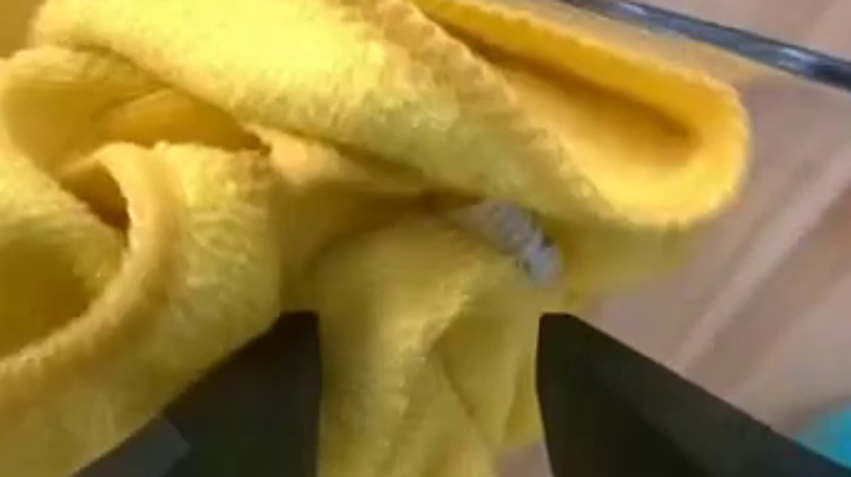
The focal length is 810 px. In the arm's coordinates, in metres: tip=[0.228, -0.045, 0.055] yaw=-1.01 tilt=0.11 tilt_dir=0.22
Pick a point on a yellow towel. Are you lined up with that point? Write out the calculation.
Yellow towel: at (308, 233)
Where the gripper would land: (439, 356)
Offset right in the picture ≈ -0.018 m
Offset up in the picture ≈ 0.017 m
Picture right, in the arm's axes = (cos(yaw), sin(yaw)) = (cos(-1.01), sin(-1.01)) = (0.532, -0.847)
Picture up, in the arm's axes = (-sin(yaw), cos(yaw)) = (0.847, 0.532)
Move = offset right × picture right + offset up × picture up = -0.018 × (0.532, -0.847) + 0.017 × (0.847, 0.532) = (0.005, 0.024) m
New position = tip + move = (0.228, -0.045) + (0.005, 0.024) = (0.233, -0.021) m
Distance to move = √(0.005² + 0.024²) = 0.025 m
Lined up (within 0.02 m)? 0.025 ≥ 0.02, so no
